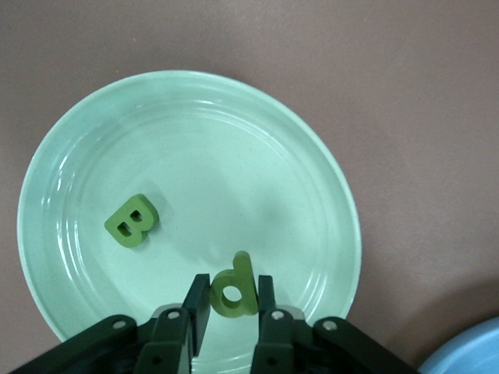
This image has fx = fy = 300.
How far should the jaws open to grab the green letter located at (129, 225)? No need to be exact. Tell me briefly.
My estimate is 3 centimeters.

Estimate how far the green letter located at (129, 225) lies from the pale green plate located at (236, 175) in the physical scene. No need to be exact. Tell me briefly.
About 7 centimeters, straight-line.

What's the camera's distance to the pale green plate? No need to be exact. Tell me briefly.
Somewhere near 18 centimeters.

